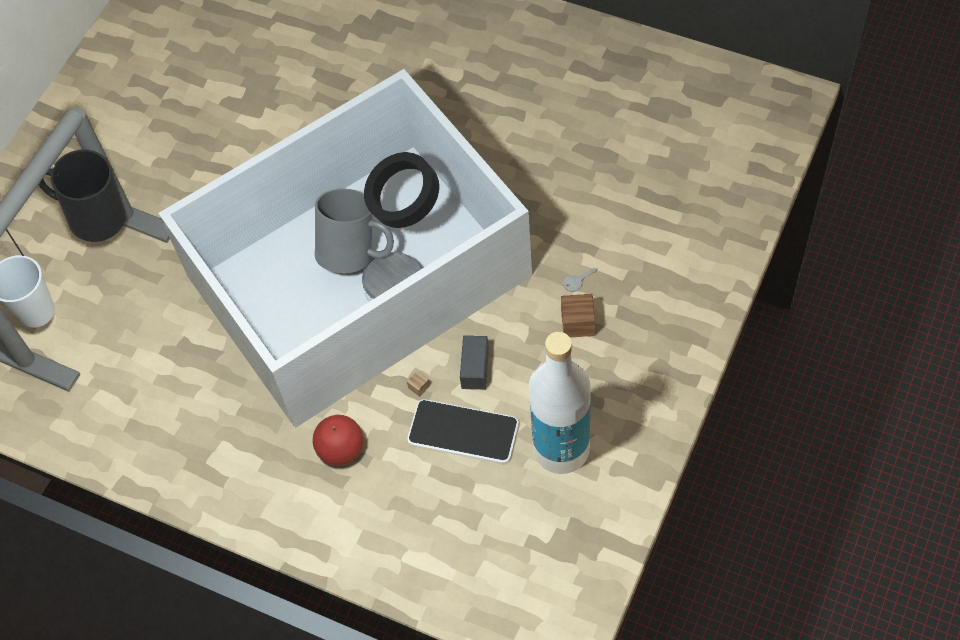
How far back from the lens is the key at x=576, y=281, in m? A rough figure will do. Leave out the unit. 2.1
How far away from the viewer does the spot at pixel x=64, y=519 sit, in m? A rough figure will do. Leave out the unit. 1.5
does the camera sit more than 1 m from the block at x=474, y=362 Yes
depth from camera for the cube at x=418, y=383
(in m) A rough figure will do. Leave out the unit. 2.0
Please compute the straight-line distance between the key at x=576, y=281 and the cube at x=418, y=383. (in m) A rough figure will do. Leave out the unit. 0.3
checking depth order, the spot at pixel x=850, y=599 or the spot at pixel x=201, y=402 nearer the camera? spot at pixel x=201, y=402
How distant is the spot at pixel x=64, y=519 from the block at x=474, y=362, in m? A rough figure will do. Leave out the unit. 0.7
